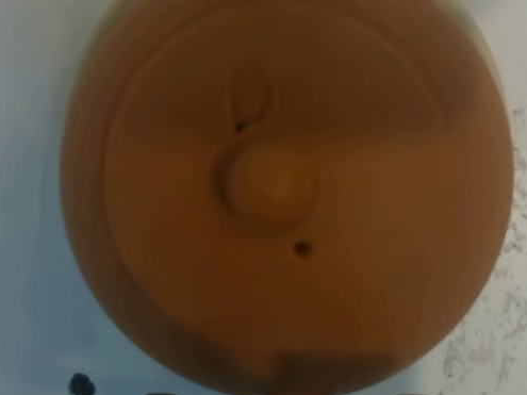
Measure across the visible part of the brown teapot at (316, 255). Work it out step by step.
Physical size: about 7.8 cm
Edge pixels: (76, 255), (496, 255)
Size in pixels = 496 - 76 = 420 px
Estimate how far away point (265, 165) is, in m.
0.10
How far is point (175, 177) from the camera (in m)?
0.11
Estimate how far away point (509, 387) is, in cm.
17.8
